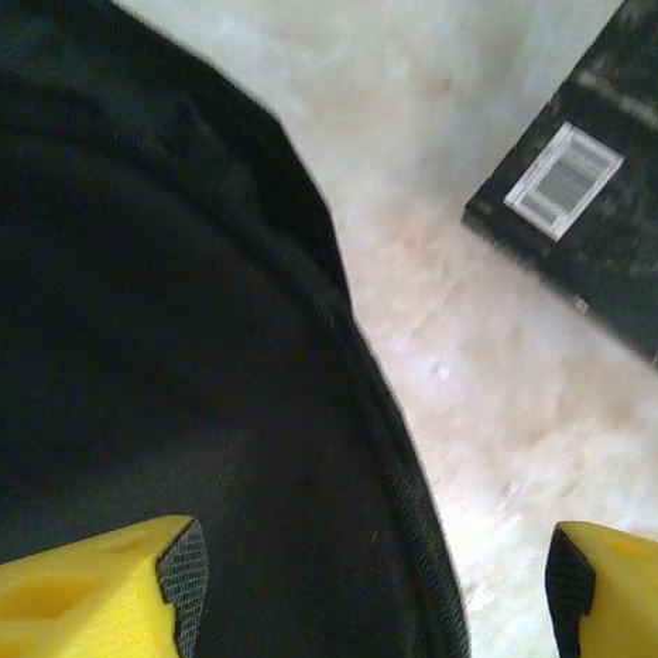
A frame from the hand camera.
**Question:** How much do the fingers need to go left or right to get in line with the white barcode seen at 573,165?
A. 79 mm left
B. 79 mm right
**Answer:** B.

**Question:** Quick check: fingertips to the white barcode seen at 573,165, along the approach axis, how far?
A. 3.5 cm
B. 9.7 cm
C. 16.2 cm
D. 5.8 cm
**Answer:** C.

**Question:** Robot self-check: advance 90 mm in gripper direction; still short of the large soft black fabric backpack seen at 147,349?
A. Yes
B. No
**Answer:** A.

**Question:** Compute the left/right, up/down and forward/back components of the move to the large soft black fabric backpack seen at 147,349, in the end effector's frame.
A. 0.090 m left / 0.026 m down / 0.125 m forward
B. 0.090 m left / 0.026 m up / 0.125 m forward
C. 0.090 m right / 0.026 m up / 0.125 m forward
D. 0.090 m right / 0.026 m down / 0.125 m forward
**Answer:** A.

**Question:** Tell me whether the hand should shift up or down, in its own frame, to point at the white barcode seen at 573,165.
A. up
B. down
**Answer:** A.

